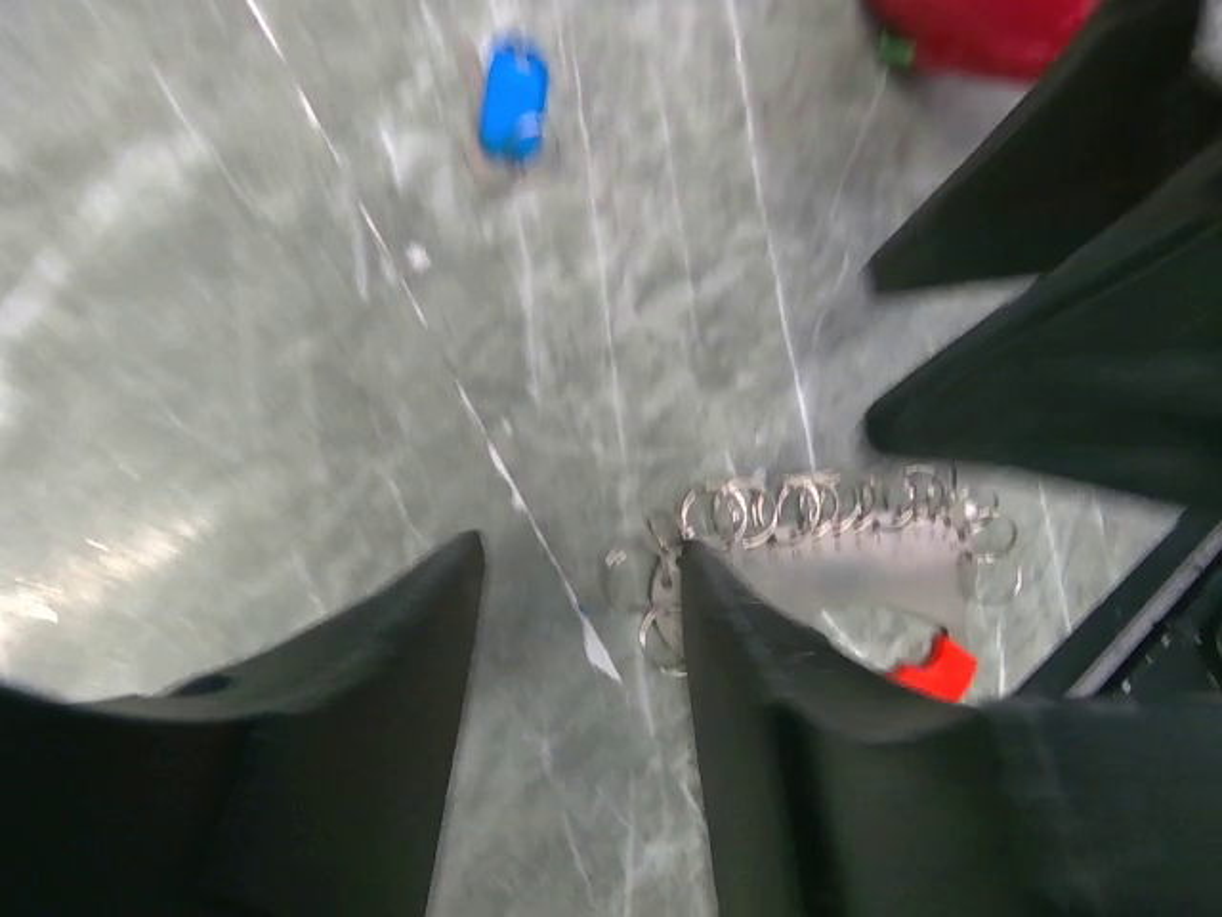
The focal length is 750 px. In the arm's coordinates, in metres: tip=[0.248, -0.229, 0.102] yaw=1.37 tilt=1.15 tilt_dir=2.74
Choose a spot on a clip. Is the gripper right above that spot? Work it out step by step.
Clip: pixel (936, 667)
Spot straight below the gripper: (471, 579)
Error right in the image ≈ 0.187 m
Error up in the image ≈ -0.027 m
Image right, in the arm's axes = (cos(yaw), sin(yaw)) = (cos(1.37), sin(1.37)) = (0.199, 0.980)
Image up, in the arm's axes = (-sin(yaw), cos(yaw)) = (-0.980, 0.199)
Move = error right · image right + error up · image up = 0.187 · (0.199, 0.980) + (-0.027) · (-0.980, 0.199) = (0.064, 0.178) m
Target = tip + move = (0.248, -0.229) + (0.064, 0.178) = (0.312, -0.051) m
Length of the move = √(0.064² + 0.178²) = 0.189 m
Lined up (within 0.02 m)? 0.189 ≥ 0.02, so no
